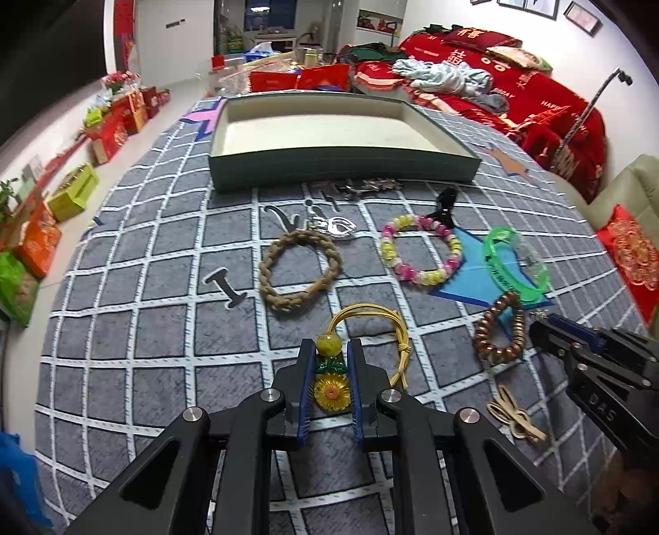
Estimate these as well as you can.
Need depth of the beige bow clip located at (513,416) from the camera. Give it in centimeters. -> 11
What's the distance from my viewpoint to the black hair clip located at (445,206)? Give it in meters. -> 0.19
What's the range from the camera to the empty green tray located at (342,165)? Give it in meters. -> 0.21
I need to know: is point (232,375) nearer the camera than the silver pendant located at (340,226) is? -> yes
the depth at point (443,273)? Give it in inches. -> 6
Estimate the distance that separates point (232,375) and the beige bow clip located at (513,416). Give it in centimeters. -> 17
